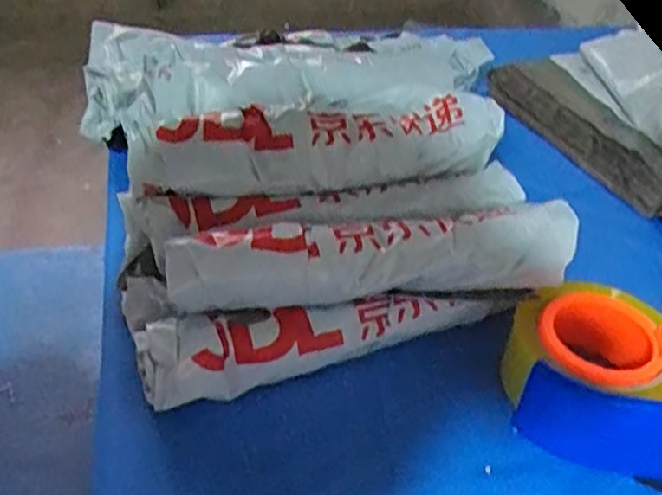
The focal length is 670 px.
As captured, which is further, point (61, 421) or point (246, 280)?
point (61, 421)

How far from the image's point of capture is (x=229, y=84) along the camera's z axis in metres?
0.49

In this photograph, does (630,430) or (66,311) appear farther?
(66,311)

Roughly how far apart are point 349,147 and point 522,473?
23.0cm

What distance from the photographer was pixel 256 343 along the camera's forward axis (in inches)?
15.74

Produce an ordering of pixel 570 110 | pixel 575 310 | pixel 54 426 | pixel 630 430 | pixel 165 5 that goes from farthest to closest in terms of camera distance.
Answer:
pixel 165 5, pixel 570 110, pixel 54 426, pixel 575 310, pixel 630 430

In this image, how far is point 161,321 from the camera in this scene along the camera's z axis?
15.66 inches

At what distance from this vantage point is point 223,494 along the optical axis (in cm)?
36.9

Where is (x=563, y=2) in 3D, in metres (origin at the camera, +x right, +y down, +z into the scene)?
(0.640, -0.676, 1.851)

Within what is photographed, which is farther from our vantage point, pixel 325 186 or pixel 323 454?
pixel 325 186

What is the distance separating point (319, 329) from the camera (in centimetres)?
41.2

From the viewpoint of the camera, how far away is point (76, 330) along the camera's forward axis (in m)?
0.71

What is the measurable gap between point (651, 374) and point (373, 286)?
16.9 centimetres

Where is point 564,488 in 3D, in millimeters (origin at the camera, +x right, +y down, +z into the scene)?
(134, 138, 386)

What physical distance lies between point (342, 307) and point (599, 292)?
16.0cm

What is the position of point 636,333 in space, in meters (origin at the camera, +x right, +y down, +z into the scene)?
(0.190, 0.054, 0.418)

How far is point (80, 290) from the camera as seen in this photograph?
0.75 m

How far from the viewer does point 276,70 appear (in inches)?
20.24

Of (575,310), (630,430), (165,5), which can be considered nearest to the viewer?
(630,430)

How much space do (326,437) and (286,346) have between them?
0.192ft

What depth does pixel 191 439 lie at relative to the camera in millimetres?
388

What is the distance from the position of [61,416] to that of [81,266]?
0.20 metres

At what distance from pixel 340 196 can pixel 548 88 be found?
0.38m
